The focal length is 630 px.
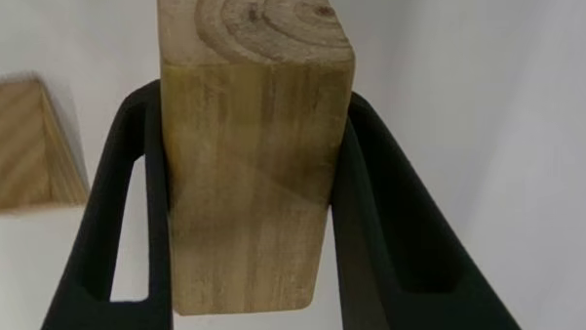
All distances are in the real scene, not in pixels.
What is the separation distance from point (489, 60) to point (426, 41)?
0.02 metres

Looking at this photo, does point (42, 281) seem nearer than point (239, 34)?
No

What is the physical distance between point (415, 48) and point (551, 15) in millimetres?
34

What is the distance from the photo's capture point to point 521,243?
8.82 inches

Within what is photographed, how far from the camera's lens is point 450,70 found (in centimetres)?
17.5

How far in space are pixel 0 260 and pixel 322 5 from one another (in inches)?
6.06

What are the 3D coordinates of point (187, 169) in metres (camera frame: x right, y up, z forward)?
(-0.018, -0.001, 0.104)

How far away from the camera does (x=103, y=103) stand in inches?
6.64

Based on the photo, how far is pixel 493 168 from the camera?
200 mm

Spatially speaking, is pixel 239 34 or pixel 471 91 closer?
pixel 239 34

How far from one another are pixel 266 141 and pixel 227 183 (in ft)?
0.04

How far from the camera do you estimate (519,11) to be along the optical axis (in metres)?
0.17

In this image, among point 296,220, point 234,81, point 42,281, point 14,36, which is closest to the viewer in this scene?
point 234,81

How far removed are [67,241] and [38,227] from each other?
0.036 feet

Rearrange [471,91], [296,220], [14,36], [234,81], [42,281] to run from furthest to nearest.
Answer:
[42,281], [471,91], [14,36], [296,220], [234,81]

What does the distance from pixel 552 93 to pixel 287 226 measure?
0.10 m

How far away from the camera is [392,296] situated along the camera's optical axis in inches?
3.12

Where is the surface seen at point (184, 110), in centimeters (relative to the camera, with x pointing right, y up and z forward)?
(-1.7, 0.8, 9.7)

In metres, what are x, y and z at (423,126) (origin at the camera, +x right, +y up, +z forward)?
(0.036, 0.011, 0.187)

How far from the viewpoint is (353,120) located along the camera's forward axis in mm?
113

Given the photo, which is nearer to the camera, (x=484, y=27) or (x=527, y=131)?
(x=484, y=27)

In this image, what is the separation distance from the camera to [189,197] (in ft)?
0.35

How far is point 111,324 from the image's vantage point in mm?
72
